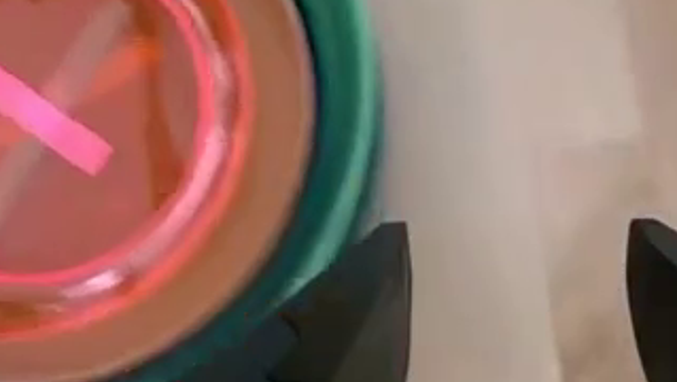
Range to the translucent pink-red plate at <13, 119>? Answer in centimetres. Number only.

26

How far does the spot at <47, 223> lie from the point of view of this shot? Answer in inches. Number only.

10

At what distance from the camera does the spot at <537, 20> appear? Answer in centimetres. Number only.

27

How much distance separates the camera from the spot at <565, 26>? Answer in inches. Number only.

11

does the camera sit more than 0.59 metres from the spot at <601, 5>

no

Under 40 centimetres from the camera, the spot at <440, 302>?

yes

